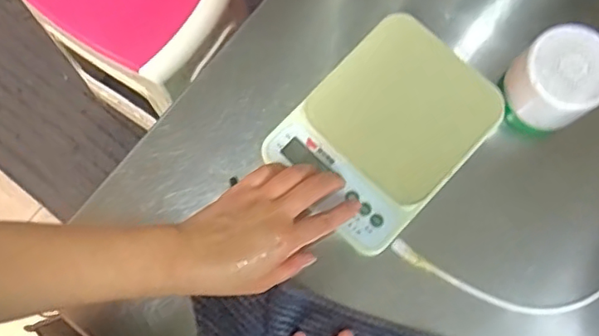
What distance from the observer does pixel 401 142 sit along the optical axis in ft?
1.705

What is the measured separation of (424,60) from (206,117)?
0.210 metres

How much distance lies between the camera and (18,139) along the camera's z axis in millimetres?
1405

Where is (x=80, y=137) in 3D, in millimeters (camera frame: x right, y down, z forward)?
(-534, -75, 1411)

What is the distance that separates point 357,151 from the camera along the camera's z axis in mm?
525

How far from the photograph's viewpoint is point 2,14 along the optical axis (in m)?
1.430

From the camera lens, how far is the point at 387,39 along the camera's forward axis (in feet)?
1.704

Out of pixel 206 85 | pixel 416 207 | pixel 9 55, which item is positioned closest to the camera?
pixel 416 207

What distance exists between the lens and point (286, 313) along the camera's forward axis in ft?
1.655

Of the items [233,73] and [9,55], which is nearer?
[233,73]

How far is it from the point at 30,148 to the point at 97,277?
113.8 centimetres

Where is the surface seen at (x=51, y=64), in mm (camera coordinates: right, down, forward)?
(-600, -251, 1400)

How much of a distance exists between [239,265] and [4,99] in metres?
1.183

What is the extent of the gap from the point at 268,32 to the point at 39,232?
0.282 metres

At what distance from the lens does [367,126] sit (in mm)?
526

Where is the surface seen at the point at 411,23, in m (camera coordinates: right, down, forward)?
(0.101, -0.130, 0.515)

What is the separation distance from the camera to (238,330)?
498 mm

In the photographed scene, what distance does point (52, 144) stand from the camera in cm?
141.1

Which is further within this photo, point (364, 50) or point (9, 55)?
point (9, 55)

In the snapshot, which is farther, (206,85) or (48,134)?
(48,134)

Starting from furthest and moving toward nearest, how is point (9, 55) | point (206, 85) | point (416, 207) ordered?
point (9, 55), point (206, 85), point (416, 207)

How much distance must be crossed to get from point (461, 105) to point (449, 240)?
0.470 ft

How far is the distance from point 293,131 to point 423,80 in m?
0.127
